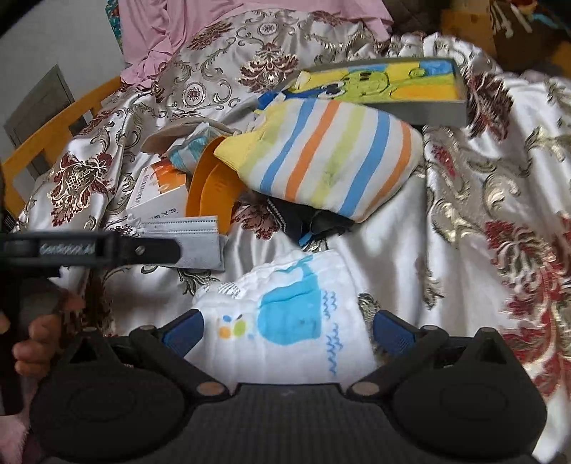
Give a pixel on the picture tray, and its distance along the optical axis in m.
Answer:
(443, 114), 0.249 m

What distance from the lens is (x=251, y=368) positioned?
141mm

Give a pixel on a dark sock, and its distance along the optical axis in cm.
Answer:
(303, 218), 22.0 cm

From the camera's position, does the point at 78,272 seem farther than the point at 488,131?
No

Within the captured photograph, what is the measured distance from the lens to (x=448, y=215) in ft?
0.568

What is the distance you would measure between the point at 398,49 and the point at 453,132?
0.486 meters

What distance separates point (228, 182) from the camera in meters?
0.256

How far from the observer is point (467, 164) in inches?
9.29

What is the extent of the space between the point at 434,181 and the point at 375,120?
0.073m

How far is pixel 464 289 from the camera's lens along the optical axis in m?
0.145

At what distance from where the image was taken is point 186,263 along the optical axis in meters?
0.224

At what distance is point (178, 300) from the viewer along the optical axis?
0.700ft

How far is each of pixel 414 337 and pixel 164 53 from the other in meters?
1.186

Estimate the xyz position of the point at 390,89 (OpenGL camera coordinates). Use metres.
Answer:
(0.174, 0.271, -0.371)

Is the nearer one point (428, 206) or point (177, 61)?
point (428, 206)

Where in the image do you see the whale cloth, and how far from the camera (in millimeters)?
(286, 321), 157 millimeters

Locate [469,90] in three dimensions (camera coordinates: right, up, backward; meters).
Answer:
(0.262, 0.228, -0.266)

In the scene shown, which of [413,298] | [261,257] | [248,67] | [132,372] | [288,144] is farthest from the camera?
[248,67]

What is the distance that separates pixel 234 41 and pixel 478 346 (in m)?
0.811

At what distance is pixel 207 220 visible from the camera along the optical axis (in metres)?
0.214
